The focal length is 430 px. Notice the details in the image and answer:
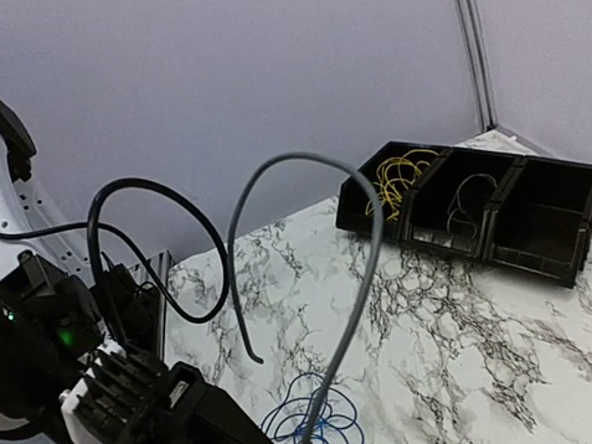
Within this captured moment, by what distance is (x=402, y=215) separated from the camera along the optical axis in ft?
1.86

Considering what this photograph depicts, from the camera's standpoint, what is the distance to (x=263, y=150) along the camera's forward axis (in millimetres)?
796

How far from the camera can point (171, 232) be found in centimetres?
83.8

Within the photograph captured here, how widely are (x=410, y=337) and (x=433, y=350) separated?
35 millimetres

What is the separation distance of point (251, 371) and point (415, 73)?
62.5 cm

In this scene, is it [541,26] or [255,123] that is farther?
[255,123]

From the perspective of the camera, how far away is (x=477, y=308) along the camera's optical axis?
46.8 centimetres

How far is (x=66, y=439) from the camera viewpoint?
20.1 centimetres

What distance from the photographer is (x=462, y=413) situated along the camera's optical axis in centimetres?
36.8

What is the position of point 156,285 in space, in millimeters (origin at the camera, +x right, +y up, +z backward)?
(-248, -112, -731)

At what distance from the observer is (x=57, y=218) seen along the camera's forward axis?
0.48 metres

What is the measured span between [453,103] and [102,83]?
0.69 m

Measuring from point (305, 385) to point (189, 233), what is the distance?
1.540 ft

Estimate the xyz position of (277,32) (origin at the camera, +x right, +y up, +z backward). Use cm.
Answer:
(-3.3, 33.1, -70.0)

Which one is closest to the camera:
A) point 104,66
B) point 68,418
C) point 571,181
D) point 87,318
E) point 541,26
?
point 68,418

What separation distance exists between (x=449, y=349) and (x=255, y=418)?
23.4 centimetres

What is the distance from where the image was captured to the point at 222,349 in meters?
0.56

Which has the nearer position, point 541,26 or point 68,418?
point 68,418

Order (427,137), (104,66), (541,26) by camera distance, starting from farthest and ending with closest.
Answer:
(427,137) → (104,66) → (541,26)

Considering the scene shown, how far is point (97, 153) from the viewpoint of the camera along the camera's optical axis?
0.72 metres

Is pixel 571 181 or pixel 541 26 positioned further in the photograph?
pixel 541 26

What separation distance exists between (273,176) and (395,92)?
0.29 m

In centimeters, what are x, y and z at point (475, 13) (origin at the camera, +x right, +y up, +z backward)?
(34.9, 41.4, -72.3)
